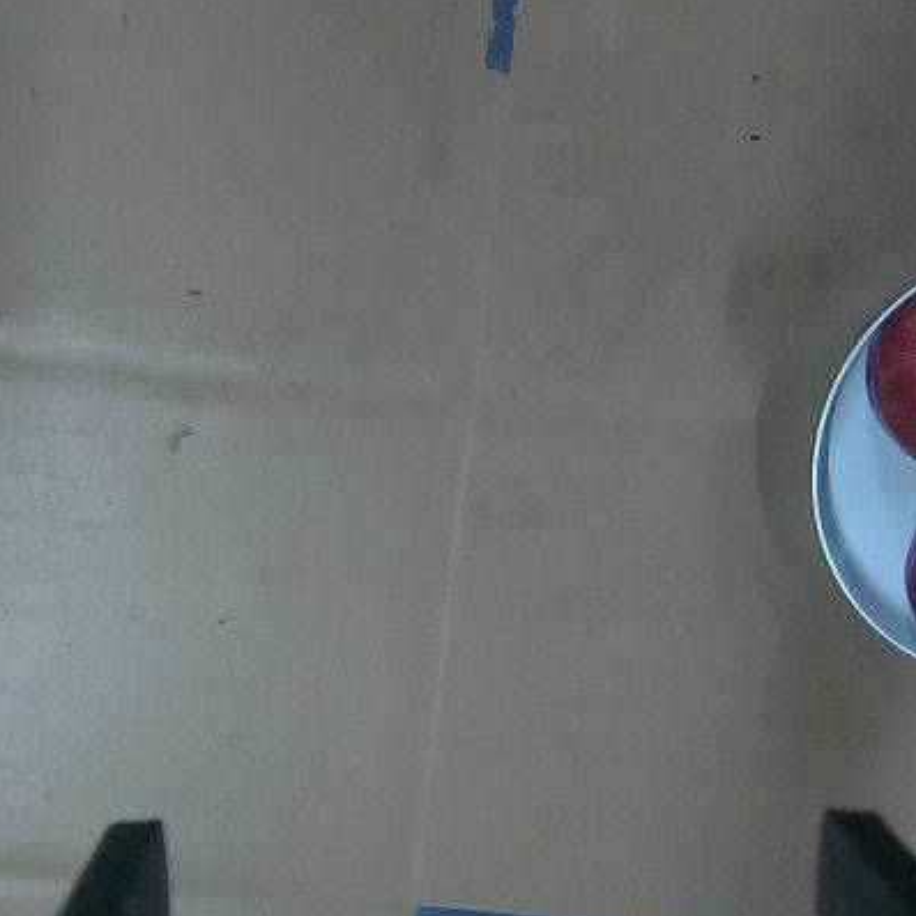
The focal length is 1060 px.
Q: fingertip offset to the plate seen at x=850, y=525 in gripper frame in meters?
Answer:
0.178 m to the right, 0.000 m up, 0.300 m forward
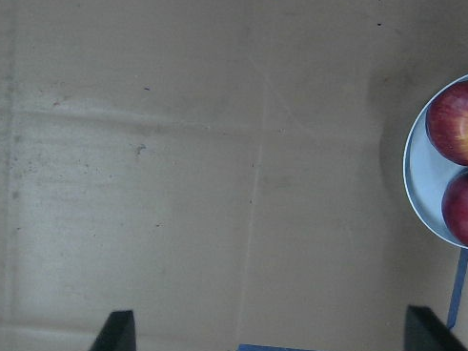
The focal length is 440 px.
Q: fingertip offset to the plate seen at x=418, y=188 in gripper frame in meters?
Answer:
0.178 m to the right, 0.000 m up, 0.299 m forward
